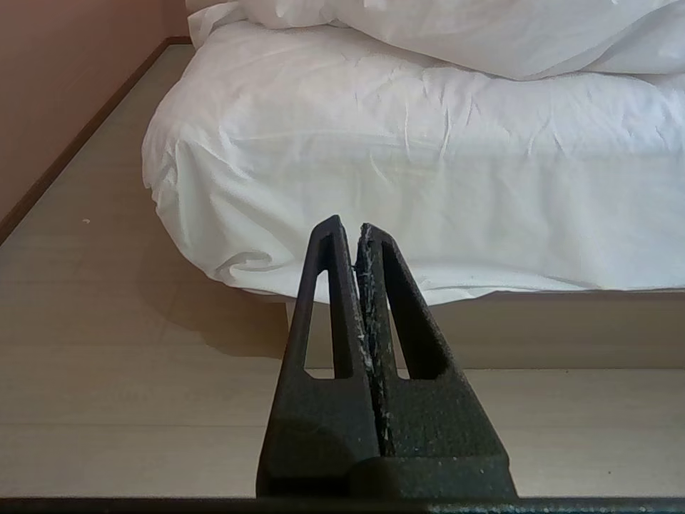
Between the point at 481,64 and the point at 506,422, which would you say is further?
the point at 506,422

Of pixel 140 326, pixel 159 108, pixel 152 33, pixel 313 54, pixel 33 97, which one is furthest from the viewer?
pixel 152 33

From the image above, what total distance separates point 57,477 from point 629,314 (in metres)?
1.060

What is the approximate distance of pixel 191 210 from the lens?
2.124ft

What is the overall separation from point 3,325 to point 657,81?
1331mm

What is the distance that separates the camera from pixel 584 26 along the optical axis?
556mm

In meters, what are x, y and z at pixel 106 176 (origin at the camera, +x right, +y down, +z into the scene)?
(-0.787, -0.266, 1.495)

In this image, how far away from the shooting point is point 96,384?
0.920m

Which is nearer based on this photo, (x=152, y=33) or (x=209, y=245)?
(x=209, y=245)

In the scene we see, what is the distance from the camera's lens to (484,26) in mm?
602

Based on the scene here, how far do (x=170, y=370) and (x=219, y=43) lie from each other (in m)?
0.646

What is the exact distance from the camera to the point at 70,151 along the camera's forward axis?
157.7cm

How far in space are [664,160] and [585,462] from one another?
54.7 cm

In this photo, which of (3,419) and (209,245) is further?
(3,419)

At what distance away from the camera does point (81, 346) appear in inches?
38.96

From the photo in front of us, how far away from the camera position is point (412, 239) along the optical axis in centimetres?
67.0

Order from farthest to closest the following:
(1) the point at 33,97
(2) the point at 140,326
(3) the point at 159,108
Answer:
(1) the point at 33,97 → (2) the point at 140,326 → (3) the point at 159,108

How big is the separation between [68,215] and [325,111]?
3.585 feet

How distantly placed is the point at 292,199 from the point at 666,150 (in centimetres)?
47.5

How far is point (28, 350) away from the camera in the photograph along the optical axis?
98.2 cm

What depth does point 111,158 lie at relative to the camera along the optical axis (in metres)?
1.581

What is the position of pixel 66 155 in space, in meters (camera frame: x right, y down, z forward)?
(-0.958, -0.350, 1.549)

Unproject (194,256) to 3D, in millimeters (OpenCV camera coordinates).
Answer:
(-235, 0, 718)
